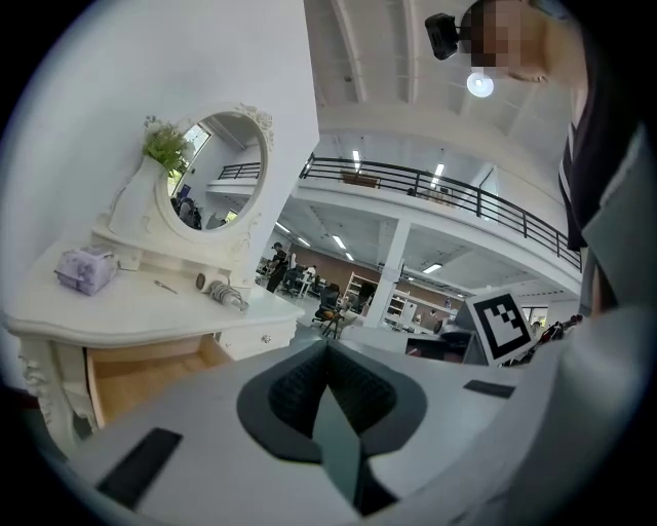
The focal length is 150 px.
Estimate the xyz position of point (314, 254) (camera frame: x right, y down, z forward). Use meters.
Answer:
(-0.453, -0.218, 5.709)

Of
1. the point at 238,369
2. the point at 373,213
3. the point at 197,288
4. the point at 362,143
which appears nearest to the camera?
the point at 238,369

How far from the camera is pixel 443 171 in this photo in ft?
11.925

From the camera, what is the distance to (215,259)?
66.0cm

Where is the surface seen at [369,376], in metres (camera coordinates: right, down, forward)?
(0.021, 0.057, 0.064)

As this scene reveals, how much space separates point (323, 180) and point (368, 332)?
3.527m

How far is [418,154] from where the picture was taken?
3.575 m

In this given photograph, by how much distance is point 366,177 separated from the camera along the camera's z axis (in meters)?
3.144

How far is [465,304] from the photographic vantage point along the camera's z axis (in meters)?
0.108

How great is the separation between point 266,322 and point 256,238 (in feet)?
1.728

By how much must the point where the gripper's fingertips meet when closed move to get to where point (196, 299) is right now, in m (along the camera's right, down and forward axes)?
(-0.407, 0.068, 0.275)

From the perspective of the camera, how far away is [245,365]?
6.5cm

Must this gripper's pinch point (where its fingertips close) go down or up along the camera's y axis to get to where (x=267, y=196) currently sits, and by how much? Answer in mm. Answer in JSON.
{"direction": "up", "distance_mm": 421}

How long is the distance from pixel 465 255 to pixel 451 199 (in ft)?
3.962

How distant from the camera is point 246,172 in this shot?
435.4 centimetres

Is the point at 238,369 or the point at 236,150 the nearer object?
the point at 238,369

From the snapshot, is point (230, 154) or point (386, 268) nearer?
point (386, 268)

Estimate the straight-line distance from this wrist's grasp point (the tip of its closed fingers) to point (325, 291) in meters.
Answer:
3.603

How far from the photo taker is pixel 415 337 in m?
0.116

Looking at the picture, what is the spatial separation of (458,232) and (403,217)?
3.299 feet

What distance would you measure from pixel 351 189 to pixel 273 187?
2.366m

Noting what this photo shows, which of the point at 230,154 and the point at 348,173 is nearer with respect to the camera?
the point at 348,173

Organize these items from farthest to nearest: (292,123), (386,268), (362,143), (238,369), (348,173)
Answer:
(362,143) → (348,173) → (386,268) → (292,123) → (238,369)

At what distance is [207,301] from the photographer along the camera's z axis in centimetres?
41.0

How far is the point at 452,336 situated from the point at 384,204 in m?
2.913

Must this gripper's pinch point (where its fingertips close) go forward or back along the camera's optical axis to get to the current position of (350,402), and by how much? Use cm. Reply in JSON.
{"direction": "back", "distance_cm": 3.6}

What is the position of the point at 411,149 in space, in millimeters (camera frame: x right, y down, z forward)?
(2406, -3163, 3540)
